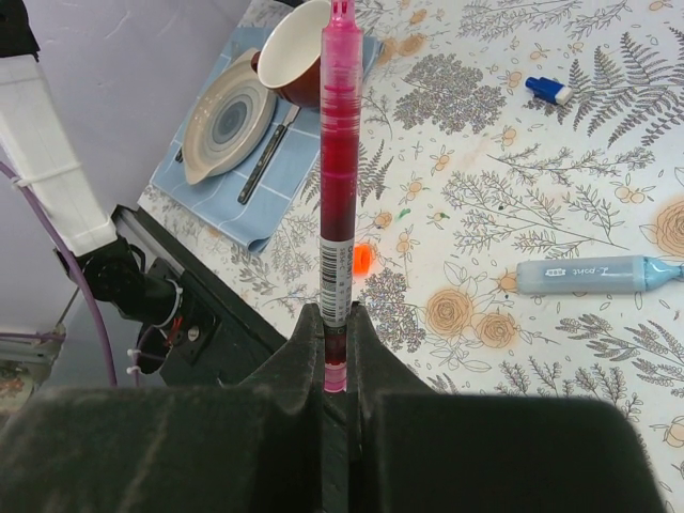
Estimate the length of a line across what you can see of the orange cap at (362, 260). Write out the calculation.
Actual size ≈ 3.0 cm
Endpoints: (362, 244), (362, 275)
Size in pixels = 275 − 244 = 31 px
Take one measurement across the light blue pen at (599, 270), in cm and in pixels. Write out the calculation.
Actual size ≈ 2.4 cm
Endpoints: (599, 257), (600, 291)
Size in pixels = √((600 − 599)² + (291 − 257)²) = 34 px
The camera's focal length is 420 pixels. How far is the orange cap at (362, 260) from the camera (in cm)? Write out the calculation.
Distance from the camera = focal length × actual size / size in pixels = 420 × 3.0 / 31 = 40.6 cm
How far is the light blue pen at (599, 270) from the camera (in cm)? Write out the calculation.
Distance from the camera = focal length × actual size / size in pixels = 420 × 2.4 / 34 = 29.6 cm
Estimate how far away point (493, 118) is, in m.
0.378
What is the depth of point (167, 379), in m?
0.533
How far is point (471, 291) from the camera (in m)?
0.339
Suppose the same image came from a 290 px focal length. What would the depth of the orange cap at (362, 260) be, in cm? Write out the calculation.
Distance from the camera = focal length × actual size / size in pixels = 290 × 3.0 / 31 = 28.1 cm
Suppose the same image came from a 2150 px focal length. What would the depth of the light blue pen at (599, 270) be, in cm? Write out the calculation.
Distance from the camera = focal length × actual size / size in pixels = 2150 × 2.4 / 34 = 151.8 cm
